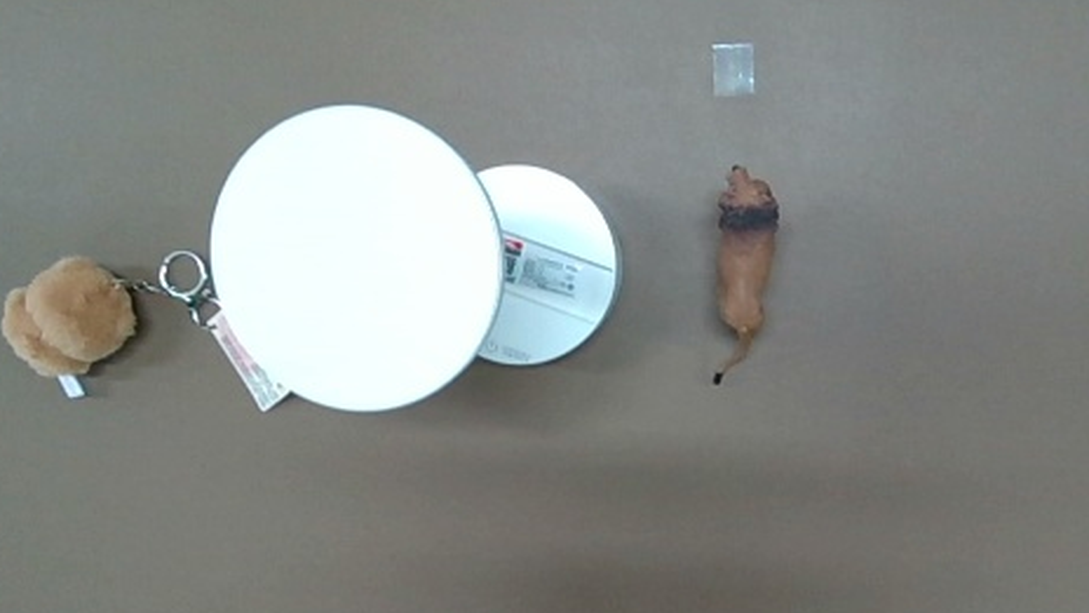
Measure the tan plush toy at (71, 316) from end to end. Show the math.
Real size ≈ 7.5 cm
Edge pixels: (17, 352), (121, 283)
Size in the image = √((121 - 17)² + (352 - 283)²) = 125 px
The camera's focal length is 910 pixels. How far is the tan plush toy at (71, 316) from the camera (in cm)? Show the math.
Depth = focal length · real size / size in the image = 910 · 7.5 / 125 = 54.6 cm
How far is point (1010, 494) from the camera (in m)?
0.572
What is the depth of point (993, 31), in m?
0.532
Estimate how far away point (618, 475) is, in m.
0.585
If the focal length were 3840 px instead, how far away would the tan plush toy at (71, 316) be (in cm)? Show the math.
Depth = focal length · real size / size in the image = 3840 · 7.5 / 125 = 230.4 cm
